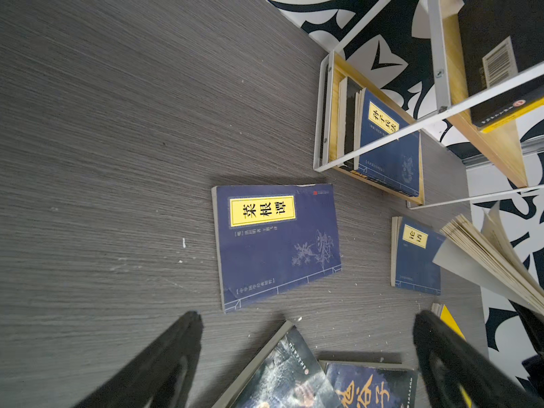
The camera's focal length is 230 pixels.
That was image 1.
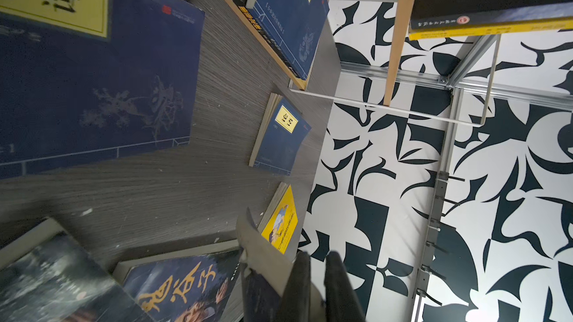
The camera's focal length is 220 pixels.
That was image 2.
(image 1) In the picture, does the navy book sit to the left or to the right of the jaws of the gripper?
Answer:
Right.
